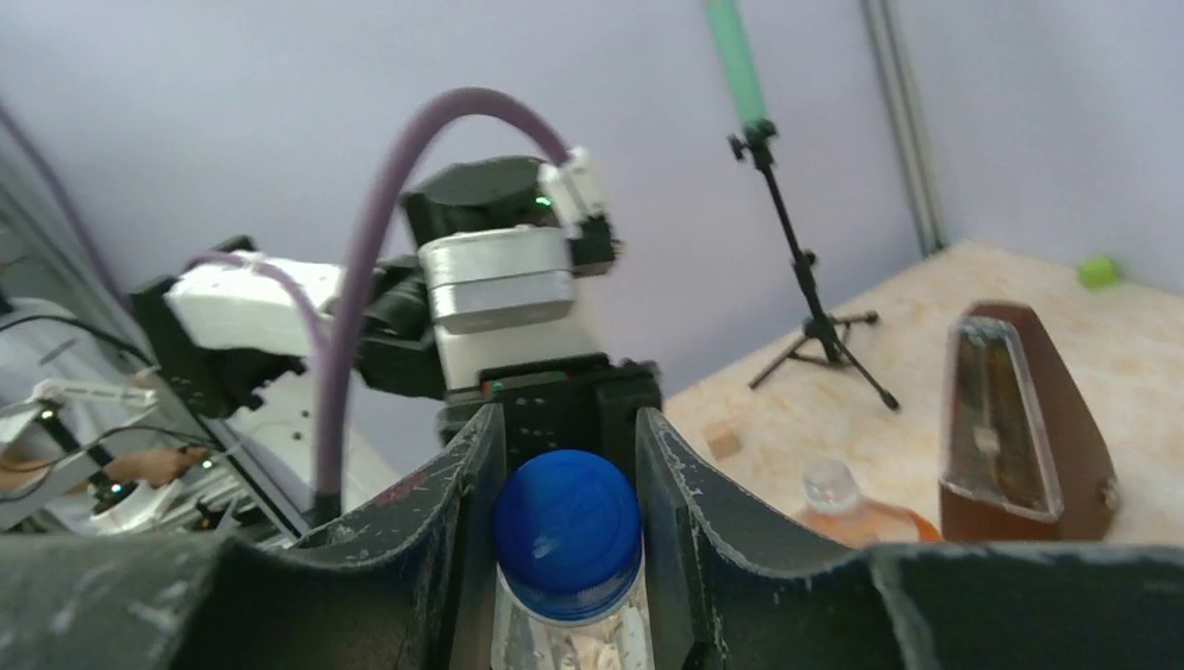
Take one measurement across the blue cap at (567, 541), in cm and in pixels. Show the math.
Real span ≈ 3.2 cm
Opposite edges: (567, 451), (567, 621)
Span in pixels = 621 - 451 = 170 px
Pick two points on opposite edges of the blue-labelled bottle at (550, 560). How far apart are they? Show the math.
Real span ≈ 2.7 cm
Opposite edges: (499, 560), (641, 560)
Span in pixels = 641 - 499 = 142 px
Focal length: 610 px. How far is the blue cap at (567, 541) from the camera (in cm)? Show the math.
Distance = focal length × real span / span in pixels = 610 × 3.2 / 170 = 11.5 cm
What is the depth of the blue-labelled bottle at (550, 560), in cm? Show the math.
Distance = focal length × real span / span in pixels = 610 × 2.7 / 142 = 11.6 cm
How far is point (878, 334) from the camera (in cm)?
76.8
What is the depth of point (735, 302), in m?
0.887
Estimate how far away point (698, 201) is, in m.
0.825
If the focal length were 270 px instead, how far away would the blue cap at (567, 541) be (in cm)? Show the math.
Distance = focal length × real span / span in pixels = 270 × 3.2 / 170 = 5.1 cm
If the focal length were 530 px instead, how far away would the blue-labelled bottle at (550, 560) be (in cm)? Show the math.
Distance = focal length × real span / span in pixels = 530 × 2.7 / 142 = 10.1 cm
